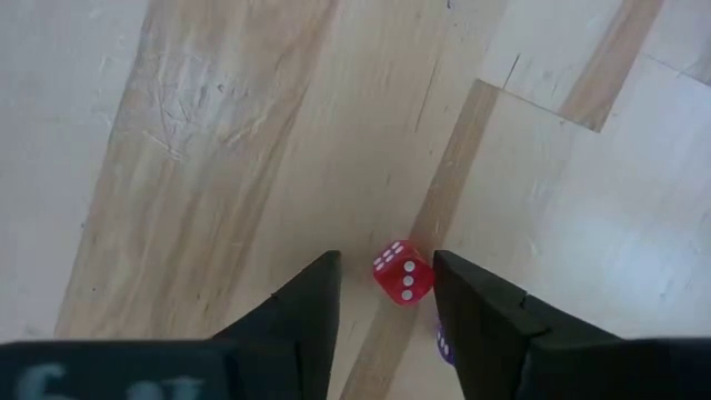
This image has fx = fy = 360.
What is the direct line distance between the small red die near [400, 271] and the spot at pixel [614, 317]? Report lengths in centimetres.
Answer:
8.0 centimeters
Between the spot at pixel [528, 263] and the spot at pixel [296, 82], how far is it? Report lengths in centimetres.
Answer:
9.1 centimeters
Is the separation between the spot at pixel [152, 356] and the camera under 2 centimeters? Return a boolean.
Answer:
False
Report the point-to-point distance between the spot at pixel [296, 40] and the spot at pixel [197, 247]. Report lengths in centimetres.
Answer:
6.5 centimeters
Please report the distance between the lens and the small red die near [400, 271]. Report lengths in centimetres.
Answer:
10.5 centimeters
